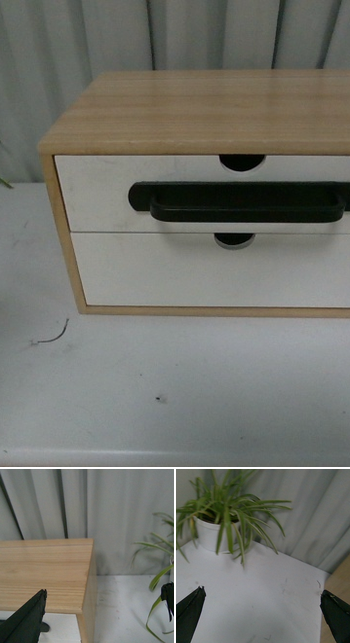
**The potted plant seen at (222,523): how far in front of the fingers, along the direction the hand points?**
32.4 cm.

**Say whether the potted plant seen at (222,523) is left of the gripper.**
Yes.

